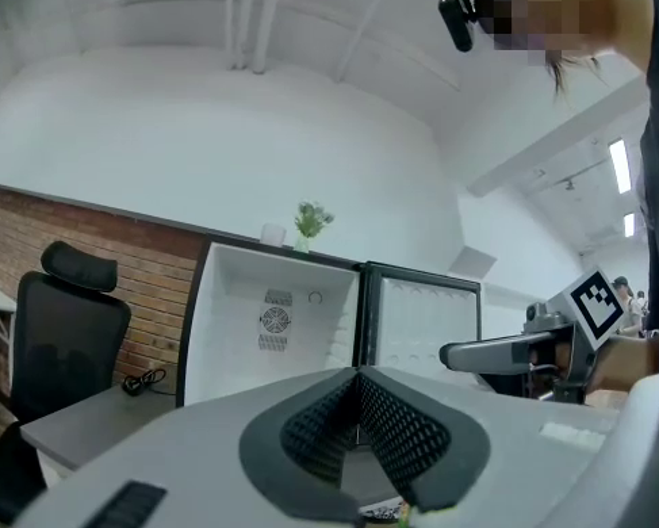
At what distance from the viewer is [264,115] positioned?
3.995 feet

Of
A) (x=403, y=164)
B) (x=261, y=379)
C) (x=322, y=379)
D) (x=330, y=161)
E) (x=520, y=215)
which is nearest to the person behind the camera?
(x=322, y=379)

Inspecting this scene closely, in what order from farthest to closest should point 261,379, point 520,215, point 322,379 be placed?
point 520,215 → point 261,379 → point 322,379

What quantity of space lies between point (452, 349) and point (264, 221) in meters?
1.040

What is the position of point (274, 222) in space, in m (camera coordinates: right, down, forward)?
(-0.293, -0.215, 1.061)

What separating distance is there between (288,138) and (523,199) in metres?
3.106

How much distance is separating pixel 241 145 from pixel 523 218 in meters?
3.072

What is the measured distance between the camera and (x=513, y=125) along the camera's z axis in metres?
0.912

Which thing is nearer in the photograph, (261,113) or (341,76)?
(261,113)

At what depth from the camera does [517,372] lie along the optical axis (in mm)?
126

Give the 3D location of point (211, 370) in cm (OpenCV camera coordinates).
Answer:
(-35.1, 30.7, 53.3)

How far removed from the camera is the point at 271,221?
41.74 inches

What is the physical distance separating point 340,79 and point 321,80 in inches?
7.40

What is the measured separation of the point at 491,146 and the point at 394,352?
5.371 feet

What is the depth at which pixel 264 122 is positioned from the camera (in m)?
1.202

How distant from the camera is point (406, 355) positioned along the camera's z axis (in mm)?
482

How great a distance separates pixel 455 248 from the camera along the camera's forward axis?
1.208 meters

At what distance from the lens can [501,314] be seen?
56.09 inches

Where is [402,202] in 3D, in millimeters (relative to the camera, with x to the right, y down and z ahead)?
(510, -441, 1348)

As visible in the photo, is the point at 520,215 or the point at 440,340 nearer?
the point at 440,340

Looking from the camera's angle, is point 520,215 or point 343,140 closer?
point 343,140

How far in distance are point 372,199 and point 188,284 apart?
3.887ft

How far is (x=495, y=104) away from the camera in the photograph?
1029 millimetres
